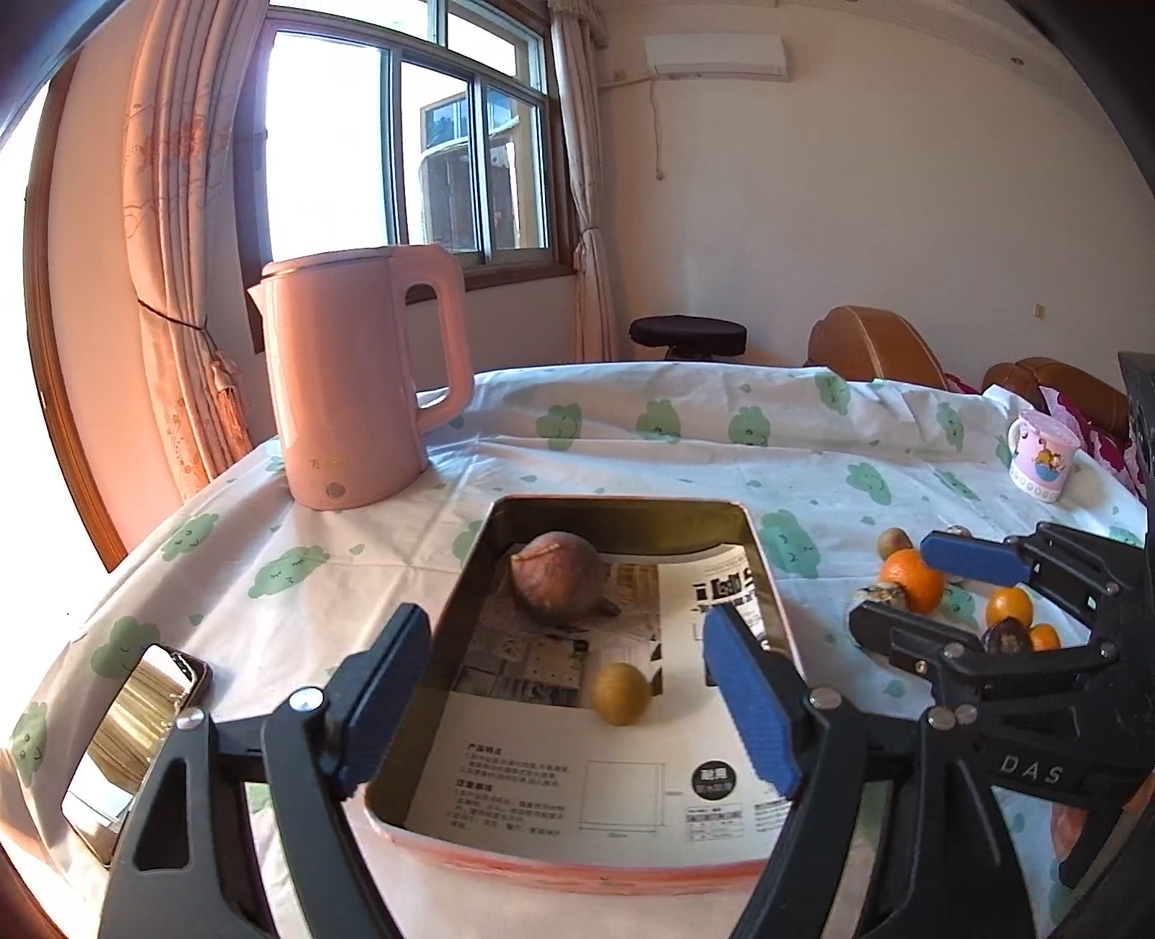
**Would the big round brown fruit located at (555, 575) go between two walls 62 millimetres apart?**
yep

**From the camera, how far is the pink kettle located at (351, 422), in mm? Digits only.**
327

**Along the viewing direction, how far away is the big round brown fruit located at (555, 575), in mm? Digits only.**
206

